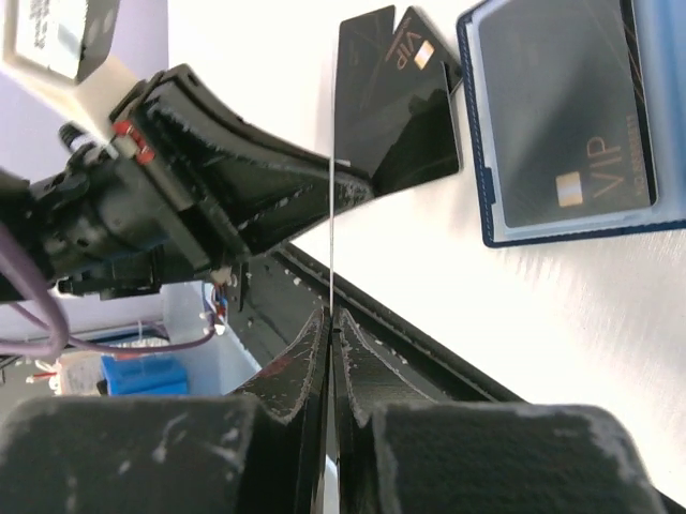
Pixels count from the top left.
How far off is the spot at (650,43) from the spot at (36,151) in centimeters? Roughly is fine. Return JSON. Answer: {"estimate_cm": 76}
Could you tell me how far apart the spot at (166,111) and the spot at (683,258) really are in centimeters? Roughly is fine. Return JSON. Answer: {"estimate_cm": 20}
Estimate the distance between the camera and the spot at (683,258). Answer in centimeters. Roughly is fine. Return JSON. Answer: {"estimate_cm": 13}
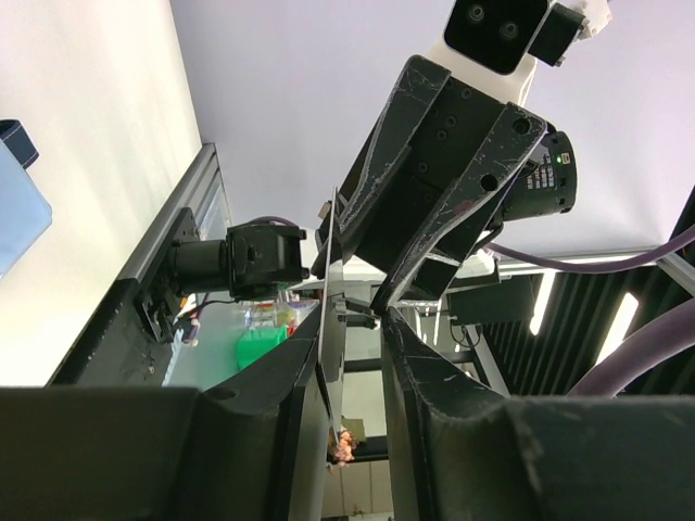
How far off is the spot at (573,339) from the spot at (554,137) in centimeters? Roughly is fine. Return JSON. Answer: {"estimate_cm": 357}
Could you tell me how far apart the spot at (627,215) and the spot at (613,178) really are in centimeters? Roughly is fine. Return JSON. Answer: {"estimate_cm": 10}
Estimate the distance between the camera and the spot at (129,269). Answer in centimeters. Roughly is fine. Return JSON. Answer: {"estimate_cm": 41}
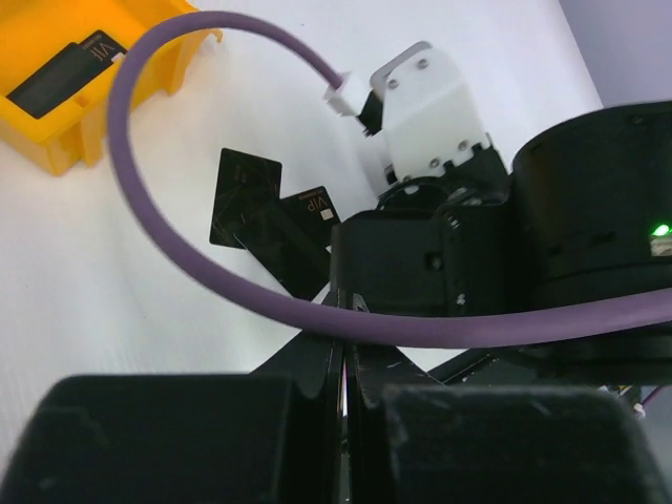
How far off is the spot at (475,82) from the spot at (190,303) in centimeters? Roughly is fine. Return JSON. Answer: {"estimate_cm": 44}
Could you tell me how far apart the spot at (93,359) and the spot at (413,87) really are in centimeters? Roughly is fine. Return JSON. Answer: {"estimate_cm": 26}
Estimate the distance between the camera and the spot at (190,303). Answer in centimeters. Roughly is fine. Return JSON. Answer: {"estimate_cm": 30}
